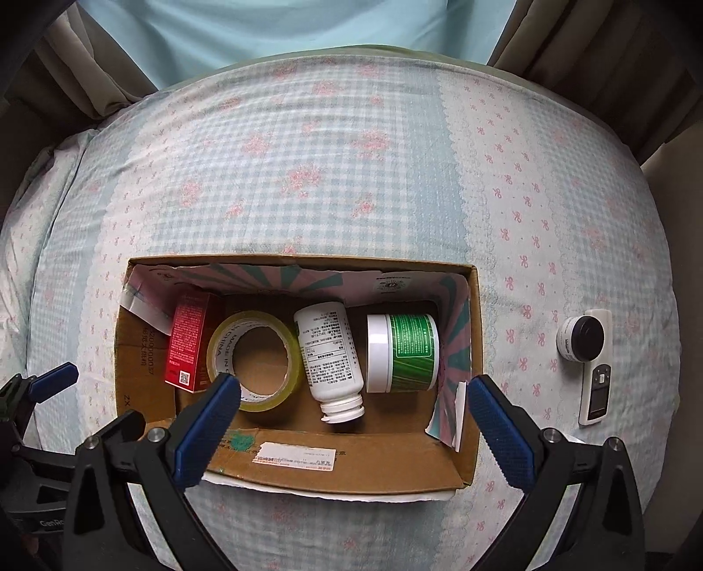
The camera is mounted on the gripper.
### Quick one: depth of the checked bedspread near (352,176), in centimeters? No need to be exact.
Looks like 31 centimeters.

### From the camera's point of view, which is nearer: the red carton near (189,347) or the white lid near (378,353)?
Closer: the white lid

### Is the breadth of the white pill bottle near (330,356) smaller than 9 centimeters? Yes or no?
Yes

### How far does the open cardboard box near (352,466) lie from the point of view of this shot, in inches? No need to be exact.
Approximately 7 inches.

